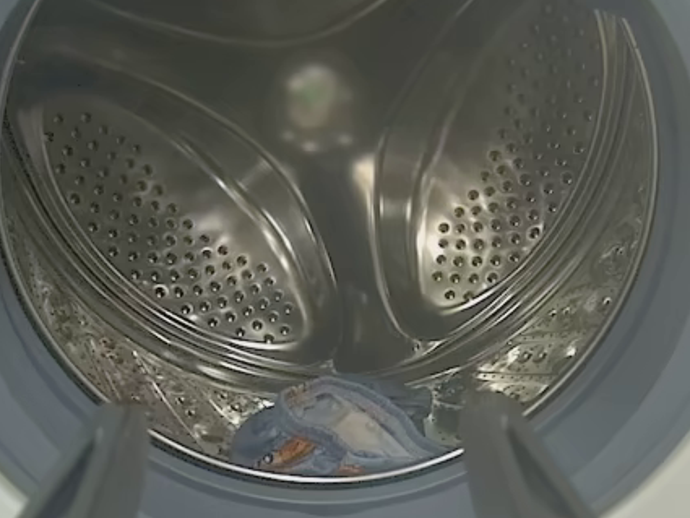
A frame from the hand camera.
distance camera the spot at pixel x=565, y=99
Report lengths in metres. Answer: 0.599 m
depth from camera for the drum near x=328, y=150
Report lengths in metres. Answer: 0.583 m
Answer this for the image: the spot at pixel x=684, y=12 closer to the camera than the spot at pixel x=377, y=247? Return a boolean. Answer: True
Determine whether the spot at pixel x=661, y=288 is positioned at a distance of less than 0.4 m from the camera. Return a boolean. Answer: True
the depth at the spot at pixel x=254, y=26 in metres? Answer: 0.527 m
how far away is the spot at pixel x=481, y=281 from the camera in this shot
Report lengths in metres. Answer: 0.653 m
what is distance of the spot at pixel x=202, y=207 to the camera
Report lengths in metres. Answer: 0.599 m
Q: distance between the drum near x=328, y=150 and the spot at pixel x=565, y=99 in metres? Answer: 0.179 m
